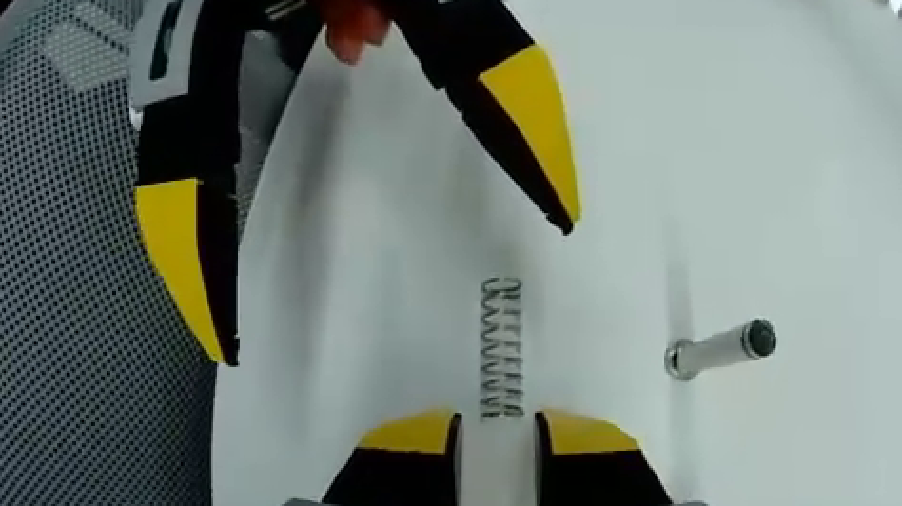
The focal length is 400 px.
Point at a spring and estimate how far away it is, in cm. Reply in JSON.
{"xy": [499, 291], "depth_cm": 16.0}
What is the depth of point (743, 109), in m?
0.196
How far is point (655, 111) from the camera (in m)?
0.195
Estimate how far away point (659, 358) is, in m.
0.146
